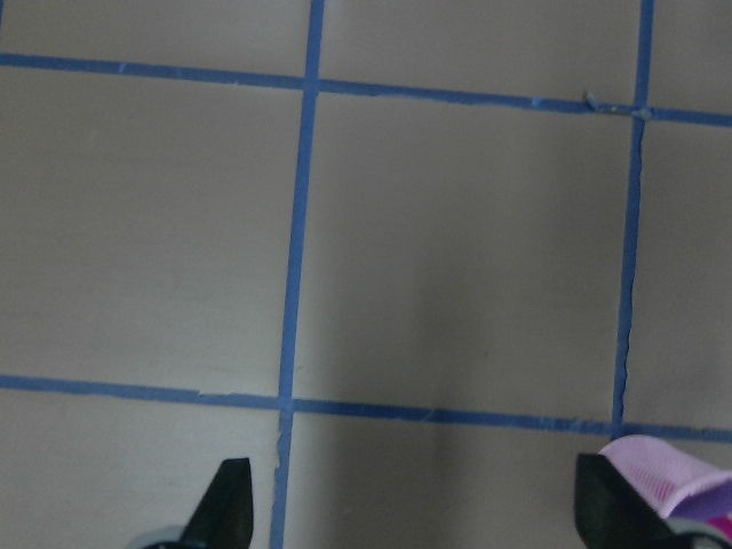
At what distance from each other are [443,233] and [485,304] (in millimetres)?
61

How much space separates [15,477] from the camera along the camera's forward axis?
0.384 meters

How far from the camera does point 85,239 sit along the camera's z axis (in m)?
0.390

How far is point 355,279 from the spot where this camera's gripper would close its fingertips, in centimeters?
23.7

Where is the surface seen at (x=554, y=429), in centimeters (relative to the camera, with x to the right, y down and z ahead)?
(13.5, 11.1, 38.7)

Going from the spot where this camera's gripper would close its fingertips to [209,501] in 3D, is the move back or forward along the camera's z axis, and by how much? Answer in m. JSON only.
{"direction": "back", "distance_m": 0.039}

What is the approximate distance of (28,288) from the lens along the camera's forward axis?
0.388 meters

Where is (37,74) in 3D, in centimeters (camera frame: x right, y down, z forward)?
(-24.8, -15.1, 39.4)

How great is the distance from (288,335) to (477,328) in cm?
13.8

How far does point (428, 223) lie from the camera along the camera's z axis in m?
0.391

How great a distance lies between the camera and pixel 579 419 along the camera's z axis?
0.387m

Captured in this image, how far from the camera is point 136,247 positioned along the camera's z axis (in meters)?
0.390

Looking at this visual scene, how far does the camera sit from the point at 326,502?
0.385m

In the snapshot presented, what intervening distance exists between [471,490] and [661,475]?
0.418 feet

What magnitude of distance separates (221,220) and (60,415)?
0.184m

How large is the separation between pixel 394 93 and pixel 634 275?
0.730ft

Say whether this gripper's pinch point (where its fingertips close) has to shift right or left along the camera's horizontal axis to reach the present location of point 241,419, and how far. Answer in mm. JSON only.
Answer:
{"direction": "left", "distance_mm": 105}

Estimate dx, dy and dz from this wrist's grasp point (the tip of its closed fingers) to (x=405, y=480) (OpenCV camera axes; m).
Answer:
(0.014, 0.091, 0.225)

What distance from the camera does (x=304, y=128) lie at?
39.3cm

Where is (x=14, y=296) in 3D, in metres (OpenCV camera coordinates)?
(-0.260, 0.015, 0.388)

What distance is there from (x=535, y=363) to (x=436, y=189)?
147 millimetres

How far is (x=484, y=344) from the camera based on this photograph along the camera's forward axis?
1.273 ft
